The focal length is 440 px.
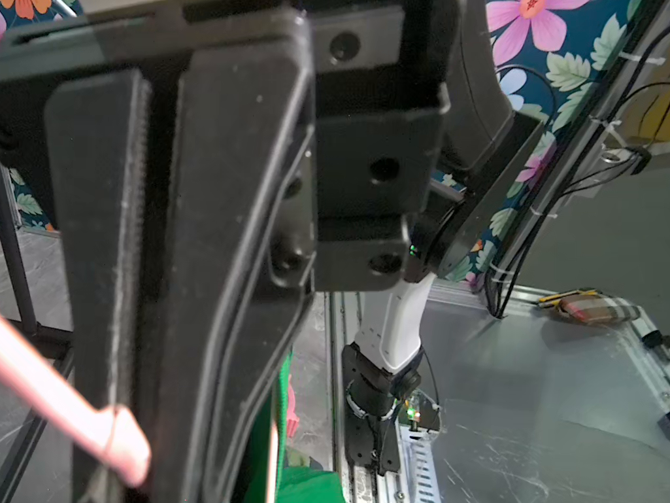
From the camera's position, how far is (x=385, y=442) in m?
0.662

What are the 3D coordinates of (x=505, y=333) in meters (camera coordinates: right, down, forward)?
(0.296, 0.147, 0.945)

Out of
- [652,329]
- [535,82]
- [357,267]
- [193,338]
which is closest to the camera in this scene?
[193,338]

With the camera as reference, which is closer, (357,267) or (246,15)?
(246,15)

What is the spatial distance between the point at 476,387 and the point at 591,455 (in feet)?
0.536

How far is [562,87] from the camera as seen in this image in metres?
0.822

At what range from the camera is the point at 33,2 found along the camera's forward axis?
2.125 ft

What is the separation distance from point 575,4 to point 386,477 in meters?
0.667

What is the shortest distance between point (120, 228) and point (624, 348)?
108.2cm

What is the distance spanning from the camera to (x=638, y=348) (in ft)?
3.287

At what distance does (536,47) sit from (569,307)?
1.530 feet

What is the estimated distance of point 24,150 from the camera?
8.1 cm

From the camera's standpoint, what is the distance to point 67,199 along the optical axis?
7.0 centimetres

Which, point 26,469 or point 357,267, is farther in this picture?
point 26,469

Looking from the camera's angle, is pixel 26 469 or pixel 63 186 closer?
pixel 63 186

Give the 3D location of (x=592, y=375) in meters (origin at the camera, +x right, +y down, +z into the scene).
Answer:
(0.418, 0.205, 0.915)

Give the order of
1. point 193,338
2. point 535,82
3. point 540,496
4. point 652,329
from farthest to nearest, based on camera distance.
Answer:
point 652,329, point 535,82, point 540,496, point 193,338

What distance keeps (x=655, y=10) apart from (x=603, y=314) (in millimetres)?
498

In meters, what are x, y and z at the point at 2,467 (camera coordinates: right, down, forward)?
(-0.427, 0.266, 0.464)

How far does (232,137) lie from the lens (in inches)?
2.88

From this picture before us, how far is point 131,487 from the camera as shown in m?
0.060

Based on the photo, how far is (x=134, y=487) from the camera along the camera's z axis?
6.0 cm

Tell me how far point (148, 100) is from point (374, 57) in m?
0.045
